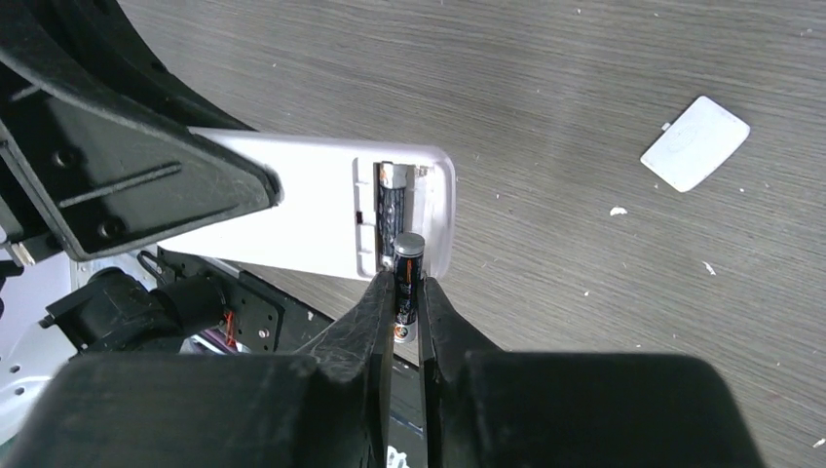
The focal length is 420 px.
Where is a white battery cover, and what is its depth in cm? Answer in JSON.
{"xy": [696, 143], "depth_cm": 24.9}
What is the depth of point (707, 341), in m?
0.27
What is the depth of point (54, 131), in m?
0.15
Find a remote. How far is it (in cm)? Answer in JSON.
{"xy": [313, 209], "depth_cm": 15.7}
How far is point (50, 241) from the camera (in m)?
0.16
